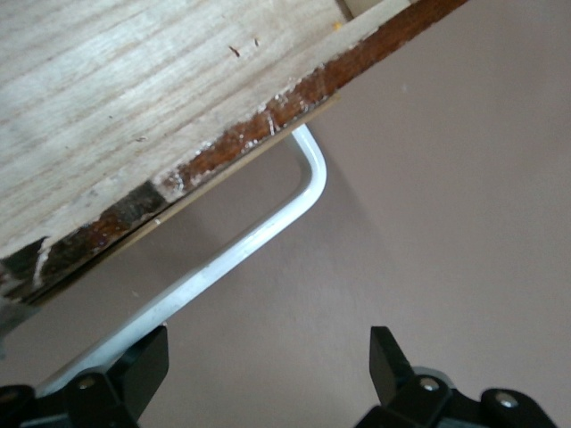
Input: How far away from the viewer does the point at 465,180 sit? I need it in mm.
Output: 351
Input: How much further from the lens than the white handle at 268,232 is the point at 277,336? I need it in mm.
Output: 146
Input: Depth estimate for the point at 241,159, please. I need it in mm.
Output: 107
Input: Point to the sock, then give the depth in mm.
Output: not in the image
